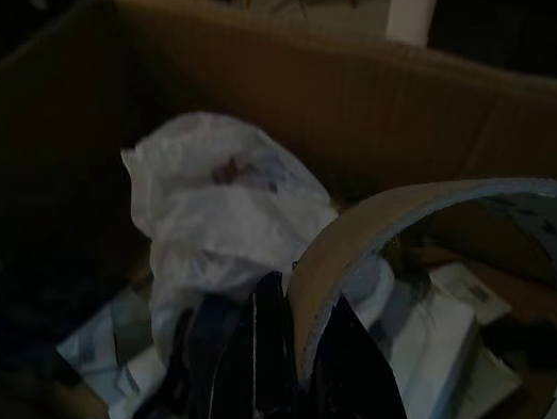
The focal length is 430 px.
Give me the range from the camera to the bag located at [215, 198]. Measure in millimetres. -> 304 mm
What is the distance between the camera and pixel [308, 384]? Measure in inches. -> 2.8 in
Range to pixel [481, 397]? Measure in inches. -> 12.5 in
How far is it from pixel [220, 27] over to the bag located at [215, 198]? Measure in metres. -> 0.131 m
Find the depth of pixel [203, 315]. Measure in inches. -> 11.6 in
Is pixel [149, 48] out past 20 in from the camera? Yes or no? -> no
